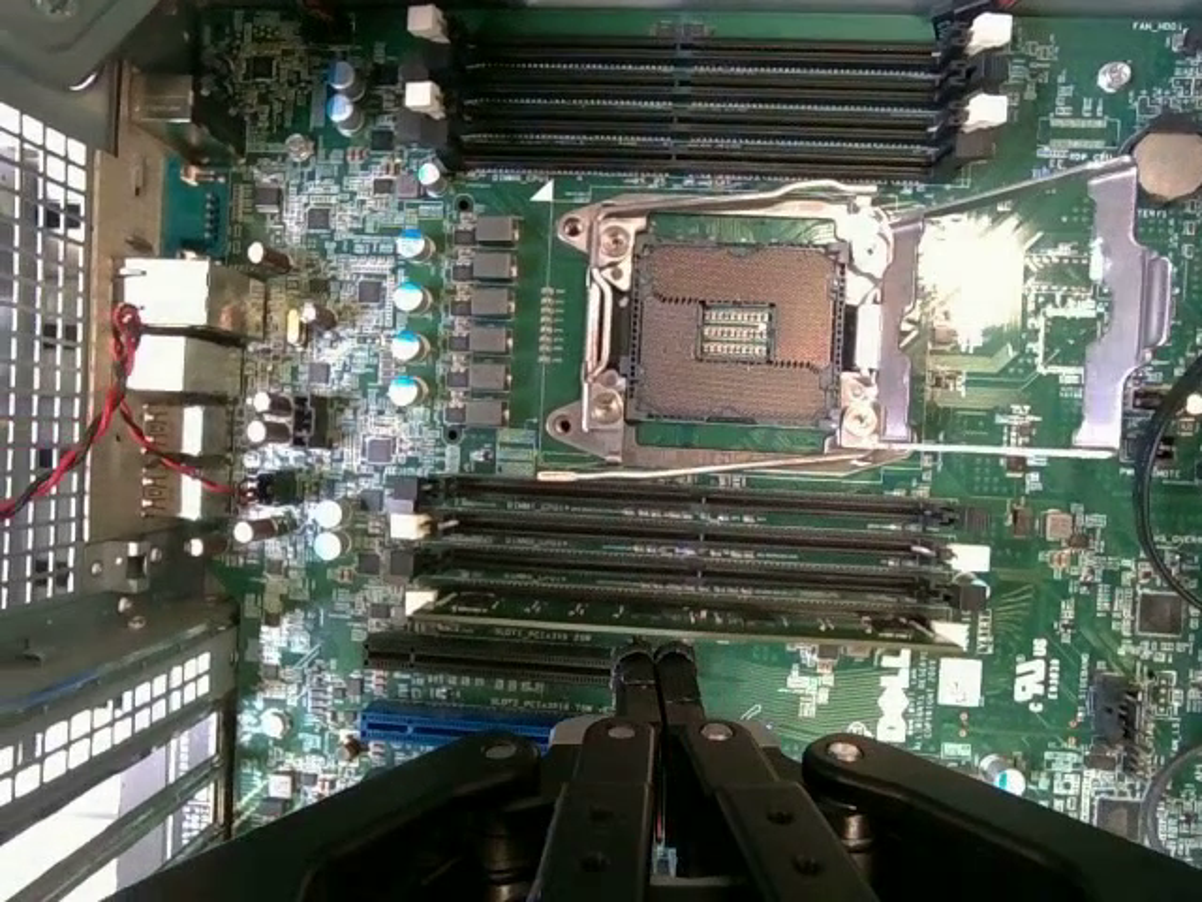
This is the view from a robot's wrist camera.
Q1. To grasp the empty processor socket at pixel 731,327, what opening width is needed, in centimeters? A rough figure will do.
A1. I'd put it at 6 cm.

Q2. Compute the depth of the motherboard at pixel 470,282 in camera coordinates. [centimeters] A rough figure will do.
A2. About 21 cm from the camera.

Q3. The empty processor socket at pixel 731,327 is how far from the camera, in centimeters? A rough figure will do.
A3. It's roughly 21 cm from the lens.

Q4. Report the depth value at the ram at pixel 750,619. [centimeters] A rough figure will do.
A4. Depth: 20 cm.

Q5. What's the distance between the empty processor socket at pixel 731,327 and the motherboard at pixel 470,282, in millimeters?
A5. Estimated: 75 mm.

